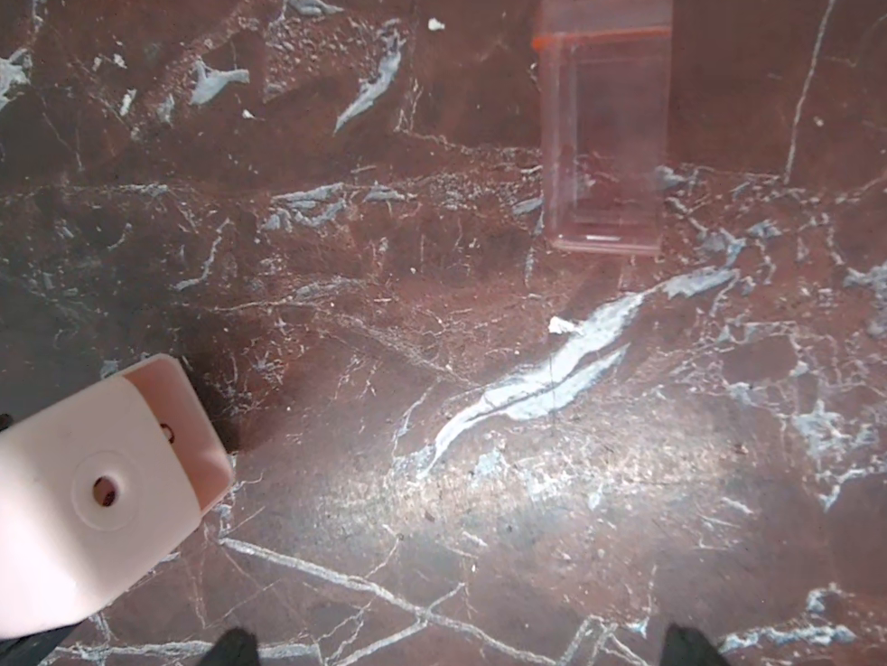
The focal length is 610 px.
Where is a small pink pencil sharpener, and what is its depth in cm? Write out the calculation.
Position in the image: (41, 521)
Opposite edges: (21, 422), (114, 599)
Size in the image = √((114 − 21)² + (599 − 422)²) = 200 px
Actual size ≈ 5.2 cm
Depth = focal length × actual size ÷ size in the image = 610 × 5.2 ÷ 200 = 15.9 cm
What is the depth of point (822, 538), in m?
0.199
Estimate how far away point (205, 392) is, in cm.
24.9
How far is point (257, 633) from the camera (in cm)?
26.7
